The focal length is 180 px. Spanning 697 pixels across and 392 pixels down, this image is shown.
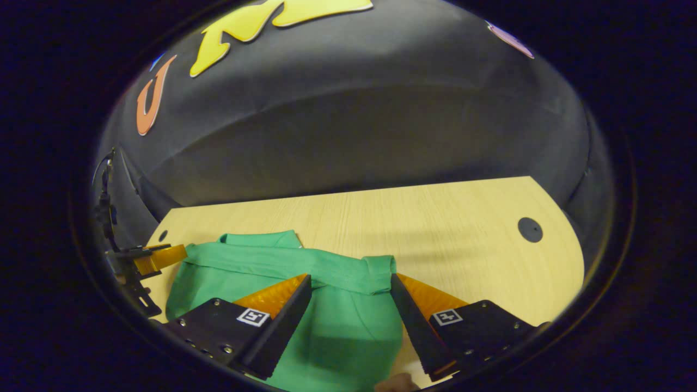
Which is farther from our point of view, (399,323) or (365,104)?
(365,104)

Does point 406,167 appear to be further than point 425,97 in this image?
Yes

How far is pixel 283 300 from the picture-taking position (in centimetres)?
9.1

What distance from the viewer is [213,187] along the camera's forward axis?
0.298m

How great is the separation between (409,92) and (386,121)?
0.057 meters

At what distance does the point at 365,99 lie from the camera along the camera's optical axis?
184mm

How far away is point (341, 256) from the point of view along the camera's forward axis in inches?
7.35

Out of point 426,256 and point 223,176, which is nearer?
point 426,256

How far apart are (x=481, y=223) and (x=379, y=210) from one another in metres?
0.154

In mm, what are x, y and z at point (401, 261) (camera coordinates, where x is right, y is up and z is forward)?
(58, -78, 181)

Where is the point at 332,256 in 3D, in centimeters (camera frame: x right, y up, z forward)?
(-1.9, -7.1, 18.6)

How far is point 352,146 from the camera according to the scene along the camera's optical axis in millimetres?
234

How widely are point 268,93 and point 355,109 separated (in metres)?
0.123

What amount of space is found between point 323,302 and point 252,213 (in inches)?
9.04

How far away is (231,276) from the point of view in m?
0.174

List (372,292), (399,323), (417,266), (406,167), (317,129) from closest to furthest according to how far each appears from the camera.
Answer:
(399,323) → (372,292) → (417,266) → (317,129) → (406,167)

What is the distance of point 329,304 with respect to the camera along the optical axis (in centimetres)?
14.5

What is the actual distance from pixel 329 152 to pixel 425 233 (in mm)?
181

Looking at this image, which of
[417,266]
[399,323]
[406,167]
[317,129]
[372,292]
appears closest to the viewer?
[399,323]

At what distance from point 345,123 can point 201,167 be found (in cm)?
30.8

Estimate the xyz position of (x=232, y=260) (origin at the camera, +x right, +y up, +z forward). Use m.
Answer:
(-0.166, -0.096, 0.192)

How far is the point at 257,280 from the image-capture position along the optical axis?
173 millimetres

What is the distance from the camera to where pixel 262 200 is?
0.320 m
